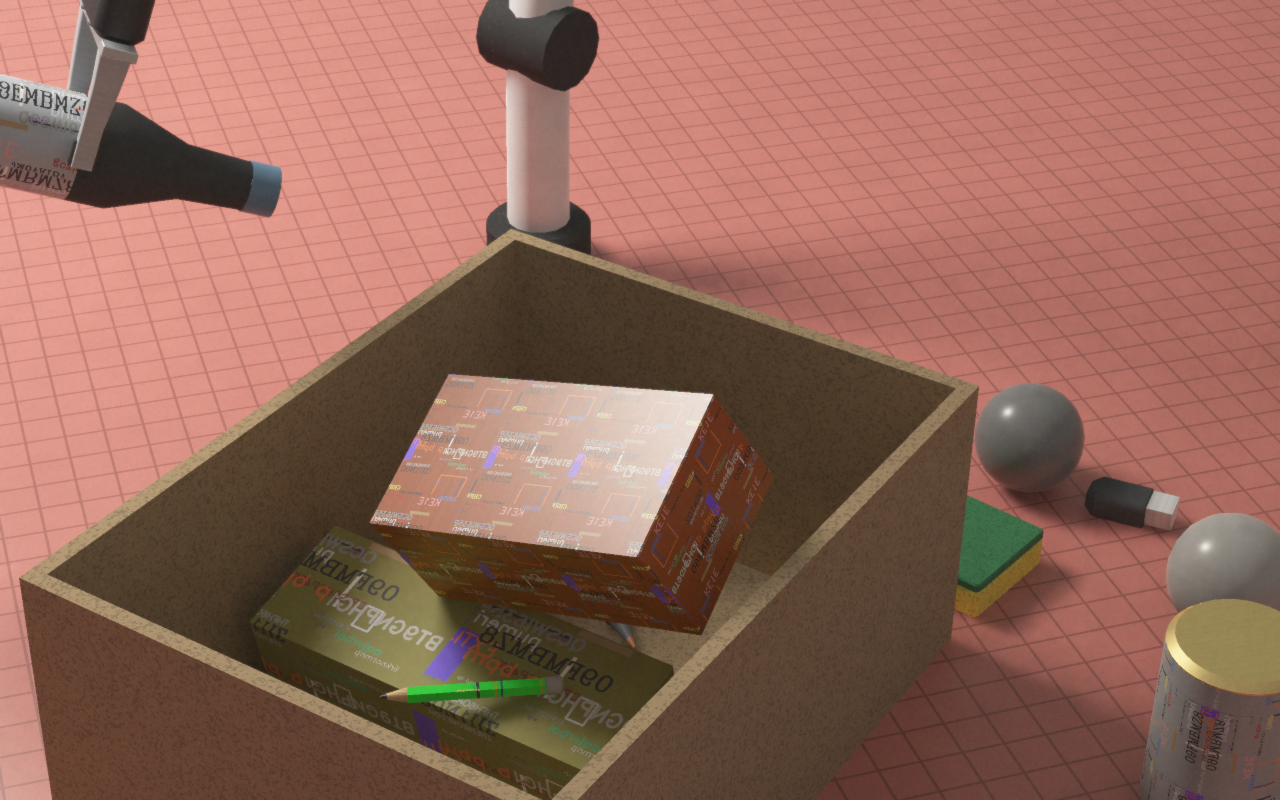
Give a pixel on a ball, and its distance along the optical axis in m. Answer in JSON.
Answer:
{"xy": [1225, 562], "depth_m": 1.357}

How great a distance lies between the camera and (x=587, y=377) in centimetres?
144.3

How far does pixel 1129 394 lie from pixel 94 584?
72.6 centimetres

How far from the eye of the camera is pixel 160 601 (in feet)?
4.05

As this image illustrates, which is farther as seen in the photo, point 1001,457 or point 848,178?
point 848,178

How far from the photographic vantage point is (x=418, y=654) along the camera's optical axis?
1247 millimetres

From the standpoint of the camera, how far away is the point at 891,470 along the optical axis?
1.24 m

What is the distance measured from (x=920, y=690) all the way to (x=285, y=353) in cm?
51.4

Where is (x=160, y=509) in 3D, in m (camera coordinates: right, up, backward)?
(-0.235, -0.054, -1.212)

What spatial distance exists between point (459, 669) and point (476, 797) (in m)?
0.20

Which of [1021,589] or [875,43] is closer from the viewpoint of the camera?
[1021,589]

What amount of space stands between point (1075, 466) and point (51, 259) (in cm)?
72.9

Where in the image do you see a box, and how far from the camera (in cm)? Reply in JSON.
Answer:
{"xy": [576, 500], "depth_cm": 116.9}

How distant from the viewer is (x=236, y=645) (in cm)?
130.7

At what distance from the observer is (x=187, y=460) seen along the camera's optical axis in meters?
1.23

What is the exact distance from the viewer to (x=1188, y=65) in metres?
2.03

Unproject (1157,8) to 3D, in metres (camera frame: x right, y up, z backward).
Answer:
(0.445, 0.336, -2.125)

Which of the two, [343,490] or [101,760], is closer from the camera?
[101,760]

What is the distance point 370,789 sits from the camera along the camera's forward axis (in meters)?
1.08
